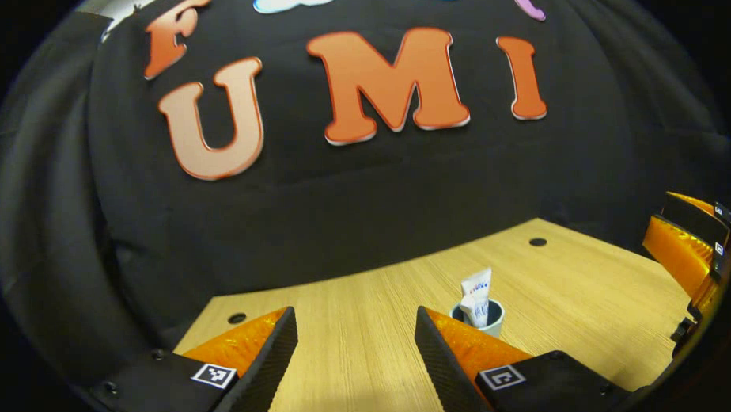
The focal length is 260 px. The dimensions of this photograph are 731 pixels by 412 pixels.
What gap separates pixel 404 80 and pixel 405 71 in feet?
0.069

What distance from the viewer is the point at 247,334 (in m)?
0.100

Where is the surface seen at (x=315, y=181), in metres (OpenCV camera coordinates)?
(-0.095, -0.052, 0.470)

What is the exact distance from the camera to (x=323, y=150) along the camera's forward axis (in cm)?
45.2

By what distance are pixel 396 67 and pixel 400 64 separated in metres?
0.012

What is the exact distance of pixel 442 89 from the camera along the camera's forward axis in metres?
0.439

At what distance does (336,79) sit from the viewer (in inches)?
15.89

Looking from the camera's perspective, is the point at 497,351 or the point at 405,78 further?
the point at 405,78

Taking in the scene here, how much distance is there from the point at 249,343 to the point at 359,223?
0.429 m

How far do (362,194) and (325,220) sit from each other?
9.5 cm

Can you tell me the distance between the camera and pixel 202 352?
7.5 cm

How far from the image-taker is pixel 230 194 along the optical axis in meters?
0.444

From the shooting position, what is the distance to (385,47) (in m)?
0.395

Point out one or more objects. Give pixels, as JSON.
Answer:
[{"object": "toothpaste", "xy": [477, 295]}, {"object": "pale wood-grain bench", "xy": [360, 329]}]

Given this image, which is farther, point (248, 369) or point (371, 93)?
point (371, 93)

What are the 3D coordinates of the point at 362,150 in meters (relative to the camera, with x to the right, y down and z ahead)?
(-0.005, -0.117, 0.464)

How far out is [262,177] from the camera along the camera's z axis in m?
0.447
